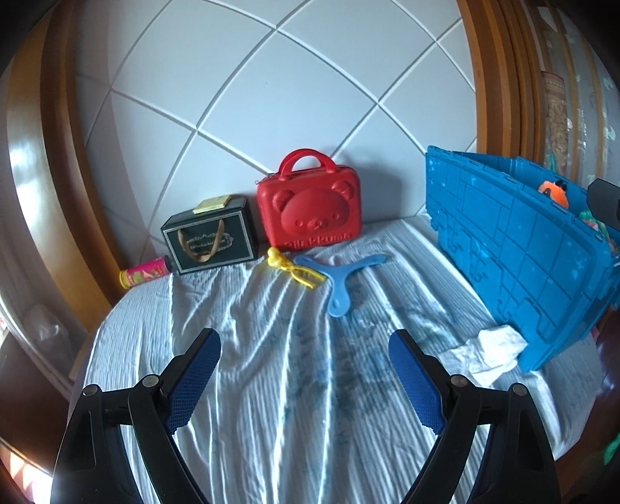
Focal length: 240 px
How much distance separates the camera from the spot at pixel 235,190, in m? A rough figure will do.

0.72 meters

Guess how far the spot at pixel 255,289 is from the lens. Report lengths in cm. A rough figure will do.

60 centimeters

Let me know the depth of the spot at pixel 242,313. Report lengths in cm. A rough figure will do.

53 centimeters

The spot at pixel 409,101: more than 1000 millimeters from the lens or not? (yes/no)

no

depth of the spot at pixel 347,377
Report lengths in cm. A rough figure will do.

37 centimeters

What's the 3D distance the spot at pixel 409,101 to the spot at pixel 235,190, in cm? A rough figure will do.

67 centimeters

